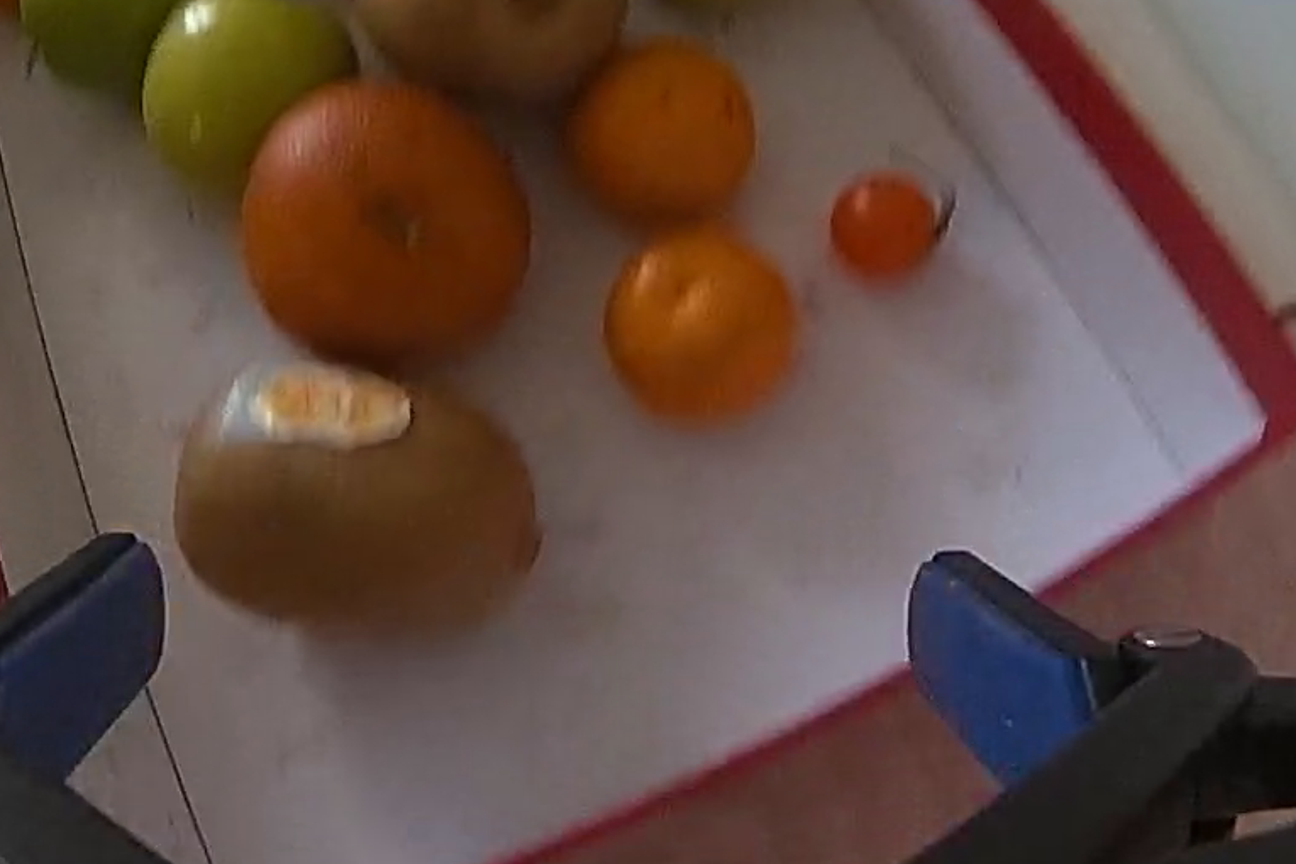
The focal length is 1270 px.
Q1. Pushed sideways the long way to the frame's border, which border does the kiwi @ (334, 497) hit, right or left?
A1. Right

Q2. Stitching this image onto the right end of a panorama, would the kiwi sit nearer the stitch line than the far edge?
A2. Yes

